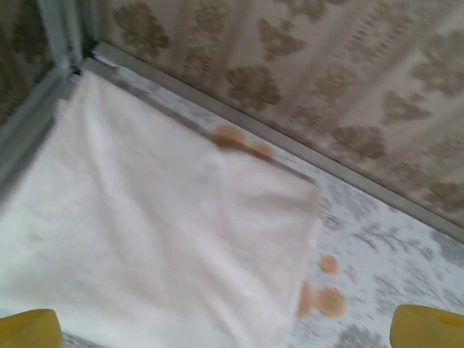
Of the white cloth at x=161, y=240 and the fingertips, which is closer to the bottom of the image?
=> The fingertips.
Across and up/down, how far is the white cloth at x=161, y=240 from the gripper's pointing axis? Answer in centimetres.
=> Left 5.3 cm, down 8.8 cm.
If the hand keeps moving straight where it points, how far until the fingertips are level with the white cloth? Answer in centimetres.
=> 18.0 cm.
